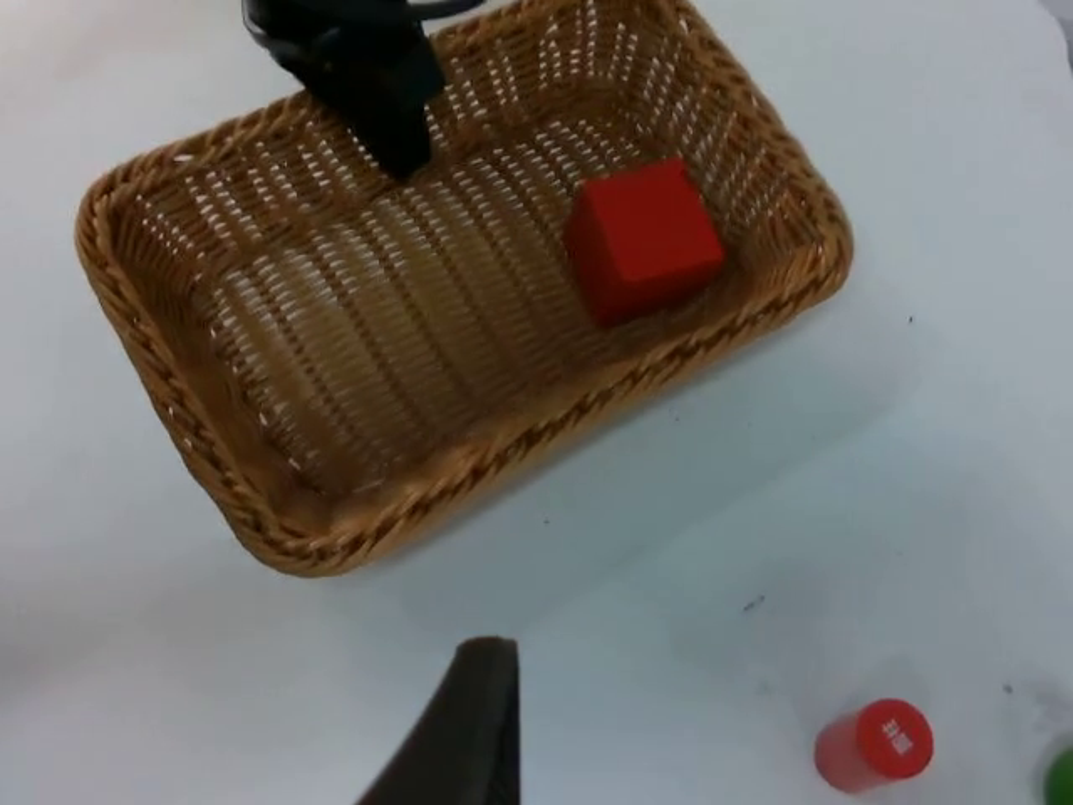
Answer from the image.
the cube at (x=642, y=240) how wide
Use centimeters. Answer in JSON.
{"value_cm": 7.0}
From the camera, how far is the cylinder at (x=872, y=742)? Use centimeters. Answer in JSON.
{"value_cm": 37.4}
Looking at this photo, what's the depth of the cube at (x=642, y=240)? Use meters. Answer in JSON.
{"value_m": 0.455}
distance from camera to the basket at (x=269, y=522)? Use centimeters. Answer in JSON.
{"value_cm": 39.0}
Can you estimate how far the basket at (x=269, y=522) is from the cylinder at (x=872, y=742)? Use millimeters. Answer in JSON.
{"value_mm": 238}
